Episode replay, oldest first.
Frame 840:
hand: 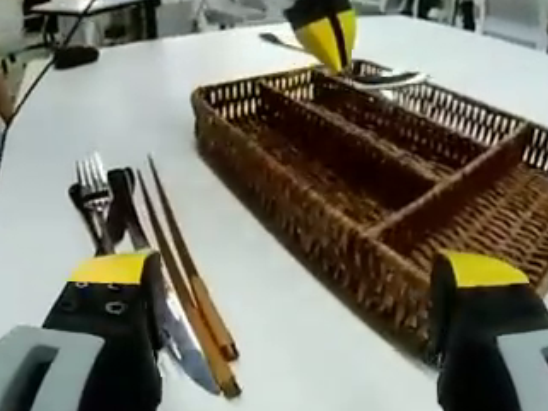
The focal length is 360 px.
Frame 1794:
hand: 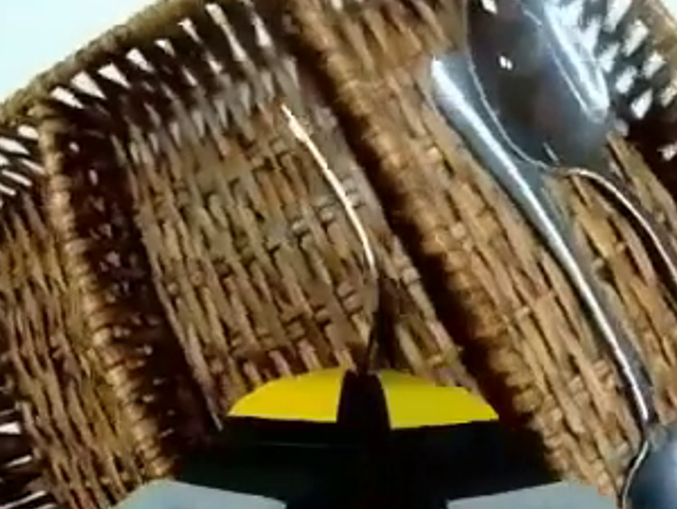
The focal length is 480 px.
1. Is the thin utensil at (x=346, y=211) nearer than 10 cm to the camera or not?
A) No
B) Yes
A
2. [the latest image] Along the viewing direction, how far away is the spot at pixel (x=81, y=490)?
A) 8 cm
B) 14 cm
B
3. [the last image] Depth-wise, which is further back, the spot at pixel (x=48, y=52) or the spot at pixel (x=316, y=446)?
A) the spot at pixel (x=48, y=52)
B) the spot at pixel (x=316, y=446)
A
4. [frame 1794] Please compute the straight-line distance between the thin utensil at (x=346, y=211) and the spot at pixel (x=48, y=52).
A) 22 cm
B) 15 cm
B
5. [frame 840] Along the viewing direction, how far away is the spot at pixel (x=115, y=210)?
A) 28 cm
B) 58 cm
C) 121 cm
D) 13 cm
A
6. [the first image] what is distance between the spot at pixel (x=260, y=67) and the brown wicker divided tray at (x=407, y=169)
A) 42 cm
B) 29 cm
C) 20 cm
A
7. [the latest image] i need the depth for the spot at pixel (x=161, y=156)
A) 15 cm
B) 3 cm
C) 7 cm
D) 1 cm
A
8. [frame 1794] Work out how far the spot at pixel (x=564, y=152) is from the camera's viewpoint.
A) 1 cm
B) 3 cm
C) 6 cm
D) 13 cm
D
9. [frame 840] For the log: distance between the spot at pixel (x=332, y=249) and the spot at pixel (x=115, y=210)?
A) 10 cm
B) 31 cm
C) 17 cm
C
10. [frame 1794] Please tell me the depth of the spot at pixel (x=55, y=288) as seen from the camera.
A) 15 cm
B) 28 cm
A
